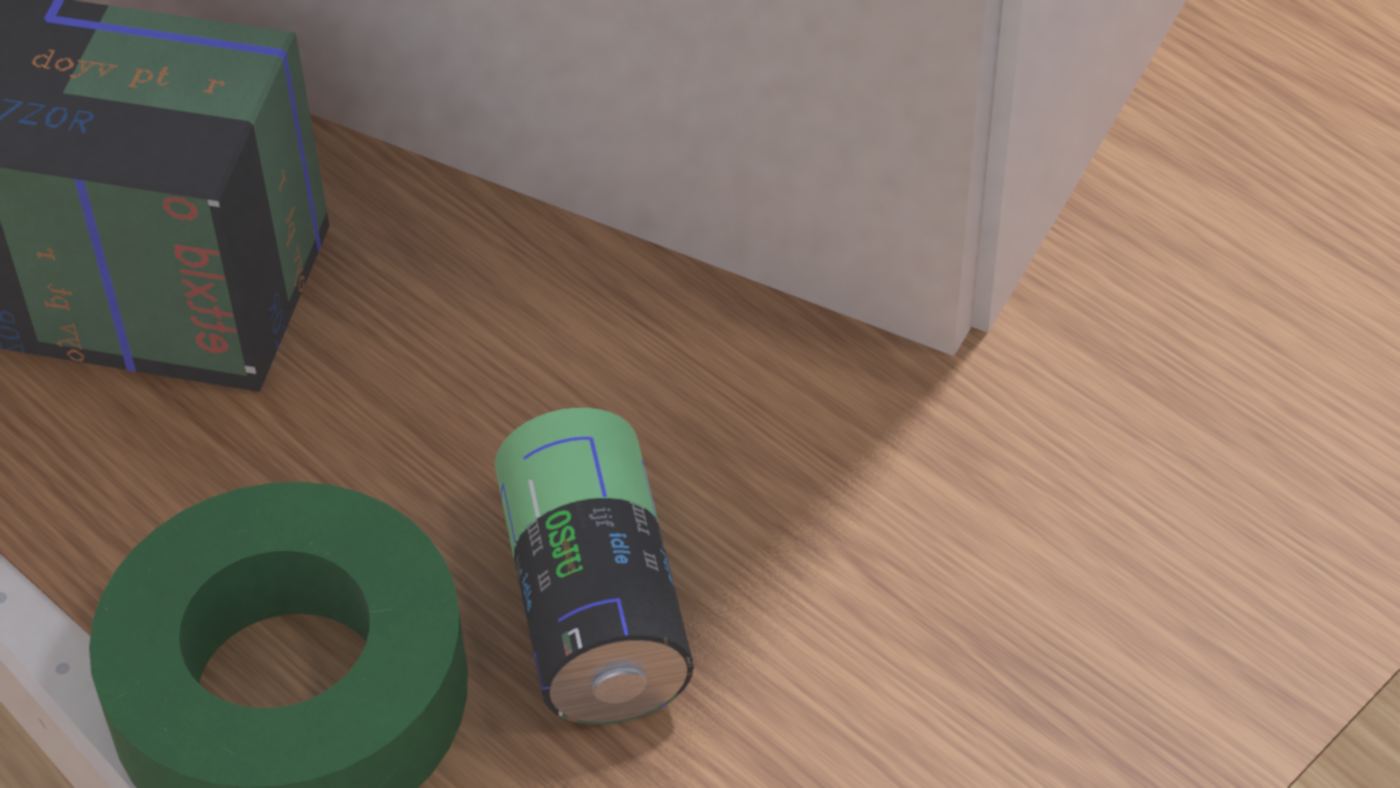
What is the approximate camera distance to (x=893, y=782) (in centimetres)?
45.7

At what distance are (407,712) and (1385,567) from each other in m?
0.18

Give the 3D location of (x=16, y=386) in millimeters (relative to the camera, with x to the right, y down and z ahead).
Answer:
(-130, -1, 515)

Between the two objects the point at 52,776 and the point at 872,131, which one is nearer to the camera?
the point at 872,131

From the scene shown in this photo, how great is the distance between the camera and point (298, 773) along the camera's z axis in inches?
17.23

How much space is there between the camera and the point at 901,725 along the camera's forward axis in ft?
1.52

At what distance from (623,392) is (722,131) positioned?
5.3cm

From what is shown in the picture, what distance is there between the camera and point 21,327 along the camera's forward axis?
513 millimetres

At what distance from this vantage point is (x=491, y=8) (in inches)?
20.03

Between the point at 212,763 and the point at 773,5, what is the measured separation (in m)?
0.16

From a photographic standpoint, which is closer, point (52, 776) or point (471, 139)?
point (471, 139)

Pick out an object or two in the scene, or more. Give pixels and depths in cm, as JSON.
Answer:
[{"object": "battery", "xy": [592, 567], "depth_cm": 45.4}]

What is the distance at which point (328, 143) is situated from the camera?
1.821 feet

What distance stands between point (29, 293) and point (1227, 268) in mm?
229

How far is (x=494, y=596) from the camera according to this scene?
482mm

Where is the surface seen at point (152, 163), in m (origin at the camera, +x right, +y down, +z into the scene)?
(-0.096, -0.041, 0.477)

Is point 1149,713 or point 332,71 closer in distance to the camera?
point 1149,713

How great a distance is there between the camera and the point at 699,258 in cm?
53.3
